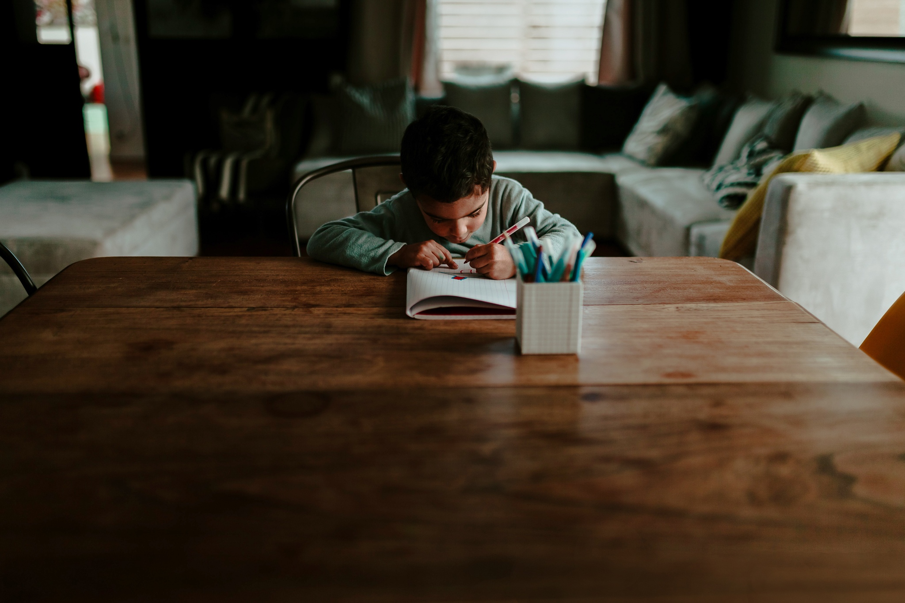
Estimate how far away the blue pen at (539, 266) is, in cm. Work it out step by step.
Opposite edges: (540, 245), (539, 282)
Actual size across the view ≈ 4.3 cm
Size in pixels = √((540 − 539)² + (282 − 245)²) = 37 px
Focal length ≈ 710 px
Distance = focal length × actual size ÷ size in pixels = 710 × 4.3 ÷ 37 = 82.5 cm
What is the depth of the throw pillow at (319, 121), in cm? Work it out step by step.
Opposite edges: (325, 94), (318, 156)
Actual size across the view ≈ 36.7 cm
Size in pixels = √((325 − 318)² + (156 − 94)²) = 62 px
Distance = focal length × actual size ÷ size in pixels = 710 × 36.7 ÷ 62 = 420.3 cm
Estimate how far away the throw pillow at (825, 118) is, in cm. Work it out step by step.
Opposite edges: (800, 122), (864, 121)
Actual size across the view ≈ 25.2 cm
Size in pixels = √((864 − 800)² + (122 − 121)²) = 64 px
Distance = focal length × actual size ÷ size in pixels = 710 × 25.2 ÷ 64 = 279.6 cm
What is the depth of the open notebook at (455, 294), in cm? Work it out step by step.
Opposite edges: (406, 289), (516, 289)
Actual size across the view ≈ 14.9 cm
Size in pixels = 516 − 406 = 110 px
Distance = focal length × actual size ÷ size in pixels = 710 × 14.9 ÷ 110 = 96.2 cm
